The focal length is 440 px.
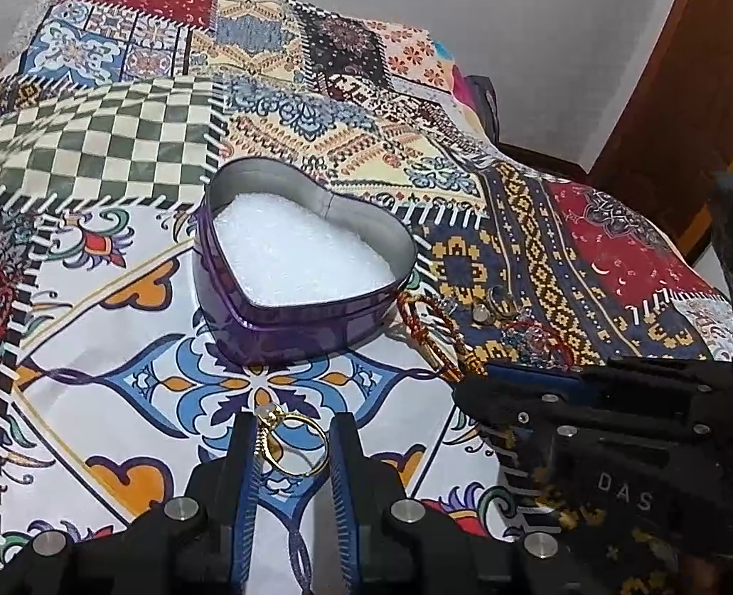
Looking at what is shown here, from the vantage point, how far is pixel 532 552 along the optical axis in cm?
6.7

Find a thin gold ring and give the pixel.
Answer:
(296, 443)

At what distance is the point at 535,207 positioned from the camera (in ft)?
1.023

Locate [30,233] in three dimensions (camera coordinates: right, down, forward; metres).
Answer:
(-0.157, -0.033, 0.161)

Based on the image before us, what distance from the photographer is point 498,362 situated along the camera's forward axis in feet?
0.664

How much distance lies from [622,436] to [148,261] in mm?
196

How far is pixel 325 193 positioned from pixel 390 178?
2.40 inches

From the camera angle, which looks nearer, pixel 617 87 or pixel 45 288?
pixel 45 288

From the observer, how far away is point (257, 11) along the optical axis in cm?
58.7

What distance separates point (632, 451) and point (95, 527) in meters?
0.161

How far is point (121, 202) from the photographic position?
194 mm

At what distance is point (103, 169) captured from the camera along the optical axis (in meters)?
0.199

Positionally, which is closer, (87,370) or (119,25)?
(87,370)

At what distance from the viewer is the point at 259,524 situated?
0.115 metres

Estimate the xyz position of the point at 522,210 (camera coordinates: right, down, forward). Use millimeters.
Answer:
(114, -62, 299)

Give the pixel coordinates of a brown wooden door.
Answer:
[723, 38]

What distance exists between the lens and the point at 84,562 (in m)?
0.056

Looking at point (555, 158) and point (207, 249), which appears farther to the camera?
point (555, 158)

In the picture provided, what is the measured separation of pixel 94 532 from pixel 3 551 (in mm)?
34

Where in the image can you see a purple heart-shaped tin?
(296,293)
